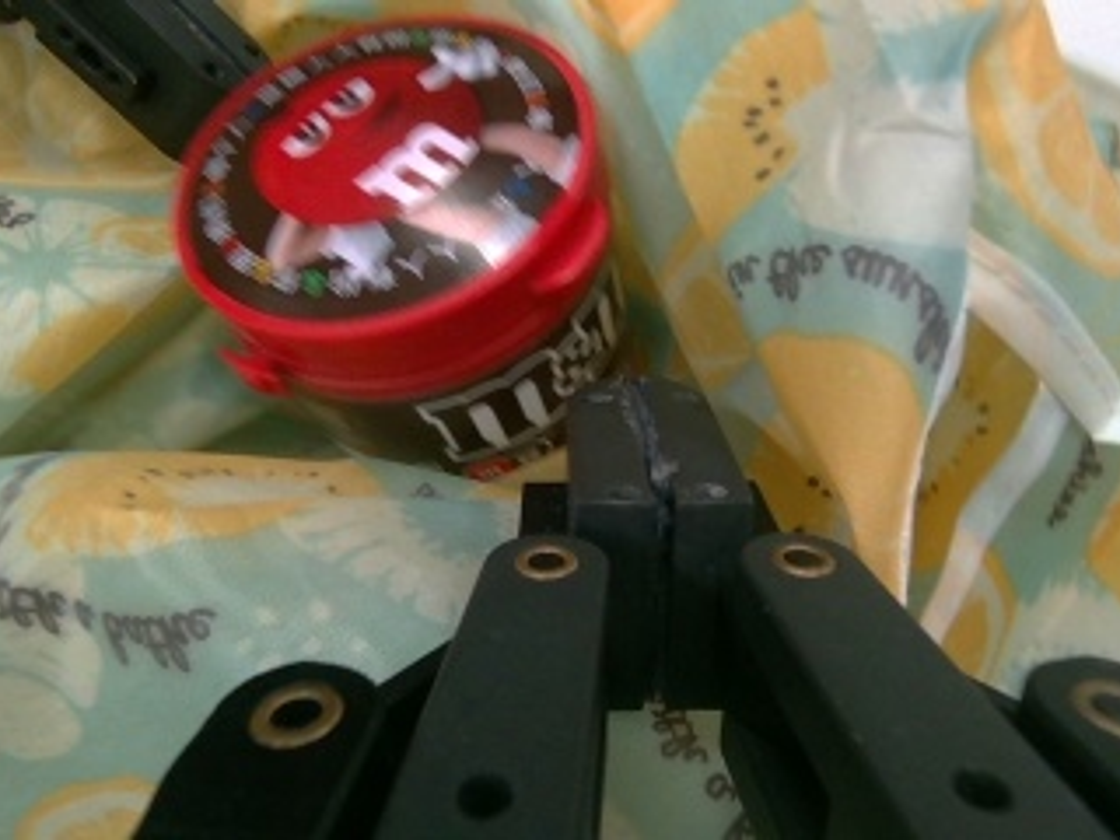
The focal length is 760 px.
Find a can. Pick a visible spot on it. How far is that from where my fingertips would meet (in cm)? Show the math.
Where the fingertips would meet: pixel (647, 463), depth ≈ 11.2 cm
Can: pixel (393, 225), depth ≈ 10.1 cm
Forward = object depth - fingertip depth = 10.1 - 11.2 = -1.1 cm
Right of the fingertips ≈ -3.4 cm
Down from the fingertips ≈ -3.2 cm
Distance = sqrt(forward^2 + right^2 + down^2) = sqrt((-1.1)^2 + (-3.4)^2 + (-3.2)^2) = 4.8 cm
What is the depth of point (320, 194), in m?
0.10
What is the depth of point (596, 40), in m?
0.12
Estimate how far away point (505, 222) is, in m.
0.10
